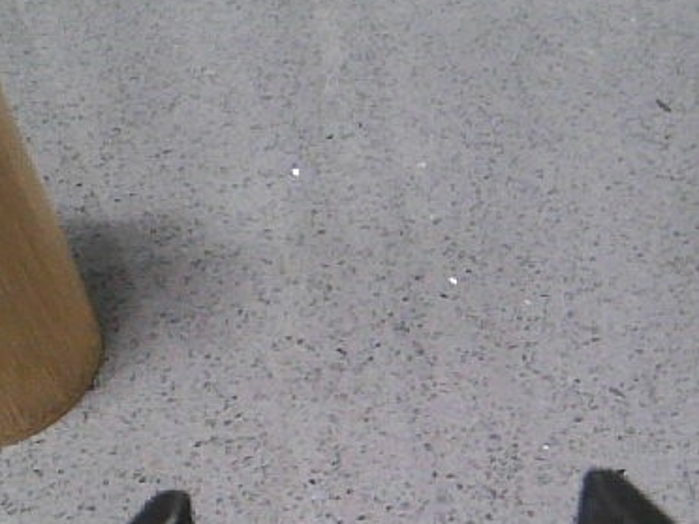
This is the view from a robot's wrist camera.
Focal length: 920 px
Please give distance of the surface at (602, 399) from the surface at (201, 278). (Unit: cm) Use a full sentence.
A string stretched from the surface at (602, 399) to the surface at (201, 278) would measure 16.9 cm.
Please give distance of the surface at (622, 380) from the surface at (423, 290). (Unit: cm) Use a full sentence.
A string stretched from the surface at (622, 380) to the surface at (423, 290) would measure 8.7 cm.
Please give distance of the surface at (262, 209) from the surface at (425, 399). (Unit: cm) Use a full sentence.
A string stretched from the surface at (262, 209) to the surface at (425, 399) would measure 12.5 cm.
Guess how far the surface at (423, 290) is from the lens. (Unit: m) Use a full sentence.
The camera sees the surface at (423, 290) at a depth of 0.378 m.
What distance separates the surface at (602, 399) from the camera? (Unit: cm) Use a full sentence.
Relative to the camera, the surface at (602, 399) sits at a depth of 33.6 cm.
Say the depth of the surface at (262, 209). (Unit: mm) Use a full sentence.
Measured from the camera, the surface at (262, 209) is 415 mm away.
